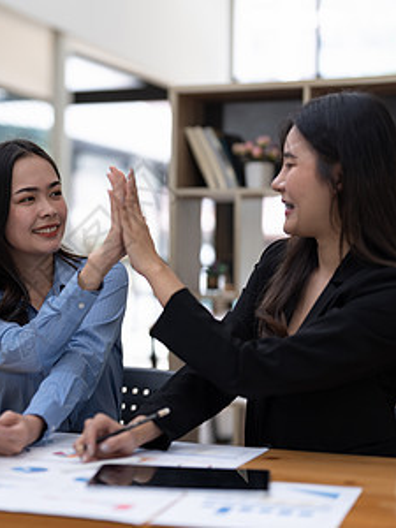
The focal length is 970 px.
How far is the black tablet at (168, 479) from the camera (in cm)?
157.5
